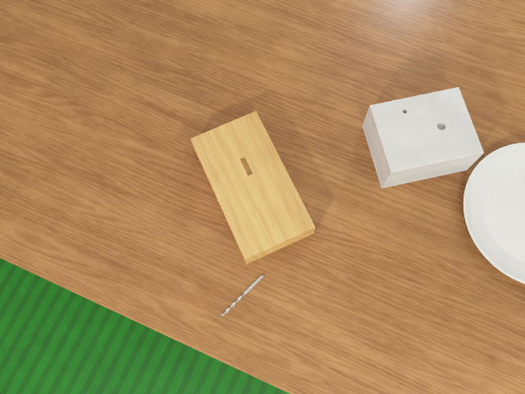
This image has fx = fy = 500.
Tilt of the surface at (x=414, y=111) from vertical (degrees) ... 90
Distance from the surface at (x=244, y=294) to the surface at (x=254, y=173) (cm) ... 13.5
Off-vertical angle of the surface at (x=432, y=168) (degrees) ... 0
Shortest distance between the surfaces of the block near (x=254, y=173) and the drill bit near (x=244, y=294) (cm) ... 1.8
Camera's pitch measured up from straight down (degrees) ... 18
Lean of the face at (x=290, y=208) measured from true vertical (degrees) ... 90
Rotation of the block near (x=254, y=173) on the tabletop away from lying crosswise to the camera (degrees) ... 65
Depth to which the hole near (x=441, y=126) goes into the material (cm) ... 0.6
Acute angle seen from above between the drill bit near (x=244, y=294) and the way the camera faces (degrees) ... 50
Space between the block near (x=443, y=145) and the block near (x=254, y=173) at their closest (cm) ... 9.7
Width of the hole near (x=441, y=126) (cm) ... 1.0
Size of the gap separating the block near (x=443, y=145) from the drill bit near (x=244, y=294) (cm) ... 17.3
